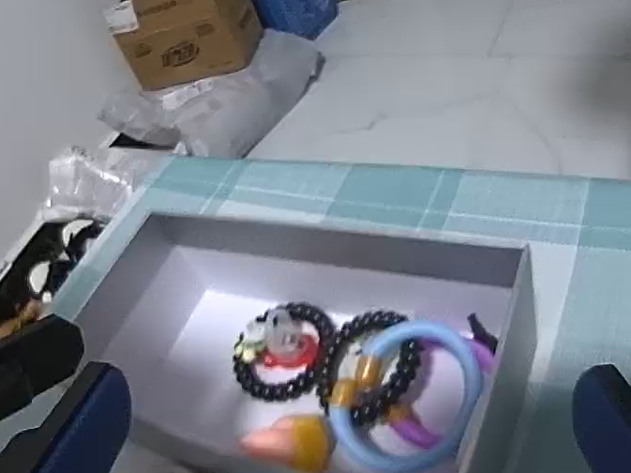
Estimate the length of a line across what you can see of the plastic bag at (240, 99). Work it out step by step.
Actual span ≈ 41.1 cm
Edges: (141, 141), (317, 68)
Span in the image = sqrt((317 - 141)^2 + (141 - 68)^2) = 191 px
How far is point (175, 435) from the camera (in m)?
0.179
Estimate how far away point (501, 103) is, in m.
1.040
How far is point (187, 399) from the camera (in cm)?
26.2
